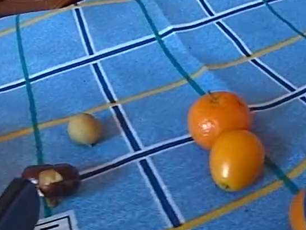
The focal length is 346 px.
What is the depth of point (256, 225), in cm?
19.2
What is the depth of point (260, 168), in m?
0.21
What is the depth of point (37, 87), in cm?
35.3
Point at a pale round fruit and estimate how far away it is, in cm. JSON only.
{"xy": [85, 130], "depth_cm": 27.3}
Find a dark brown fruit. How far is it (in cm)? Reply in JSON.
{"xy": [56, 182], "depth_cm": 20.9}
